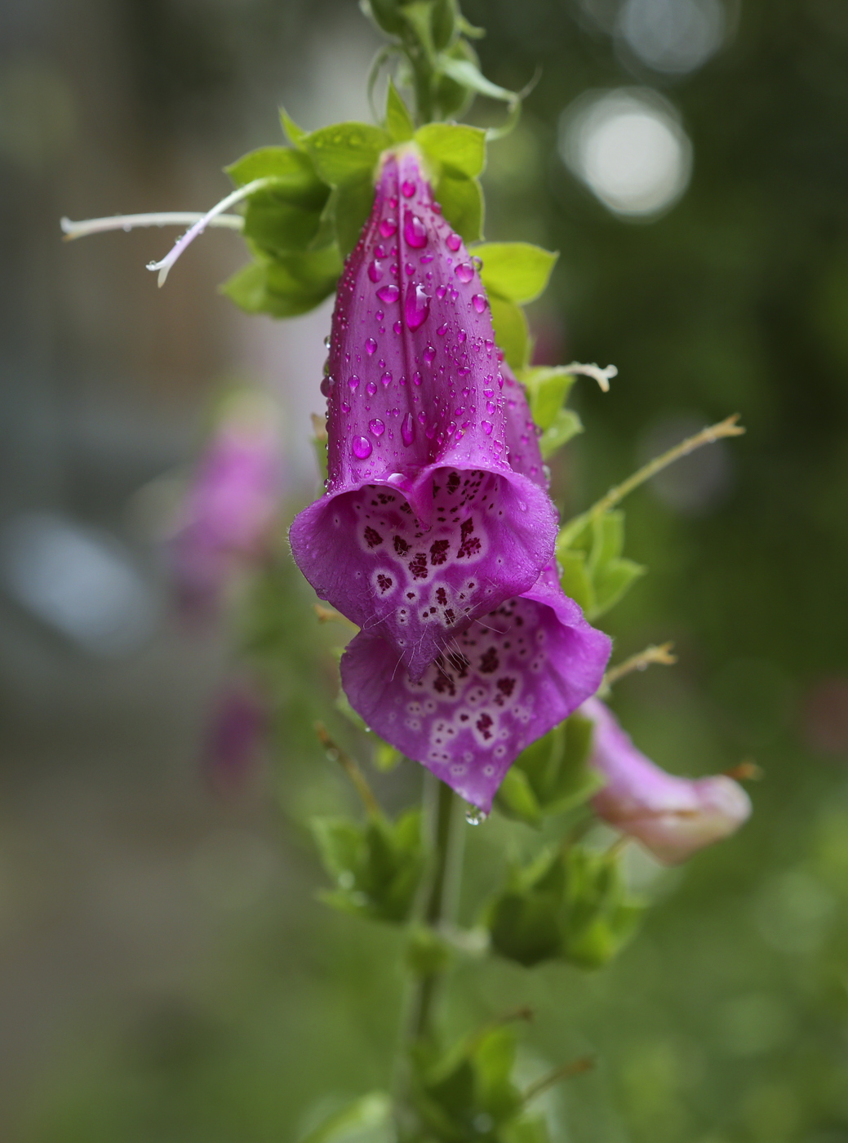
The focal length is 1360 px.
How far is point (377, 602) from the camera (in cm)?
11.8
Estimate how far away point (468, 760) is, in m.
0.125
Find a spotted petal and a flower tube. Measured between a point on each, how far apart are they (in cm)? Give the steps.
Spotted petal: pixel (481, 688), depth ~ 12.8 cm
Flower tube: pixel (419, 440), depth ~ 12.3 cm
Difference across the image ~ 2.4 cm
Depth difference = 12.8 - 12.3 = 0.5 cm
Distance = sqrt(difference across the image**2 + depth difference**2) = sqrt(2.4**2 + 0.5**2) = 2.5 cm
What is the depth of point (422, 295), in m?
0.127
